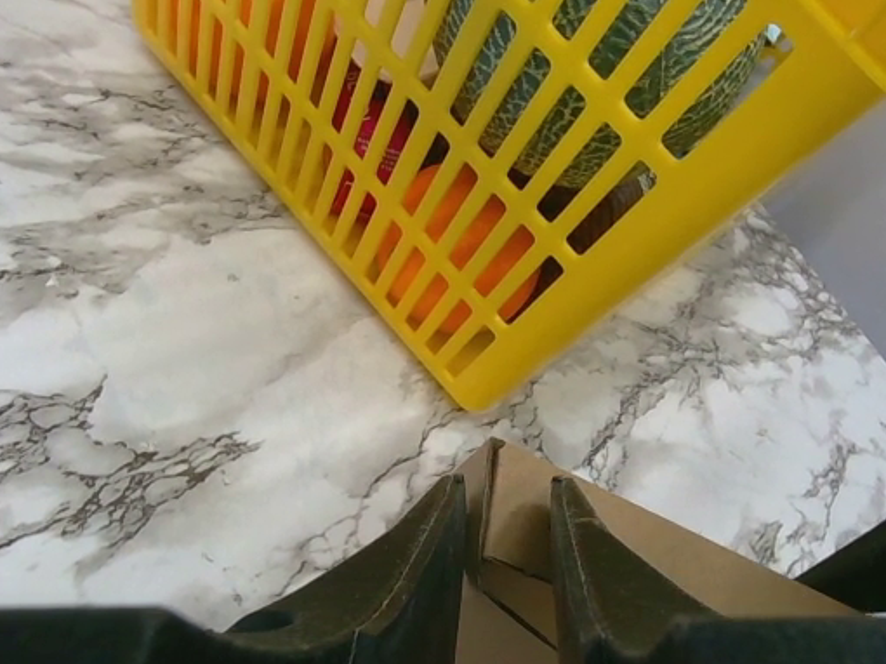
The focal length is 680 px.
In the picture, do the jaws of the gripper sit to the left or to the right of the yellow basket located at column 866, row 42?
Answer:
left
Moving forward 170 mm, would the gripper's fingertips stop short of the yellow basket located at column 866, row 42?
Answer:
no
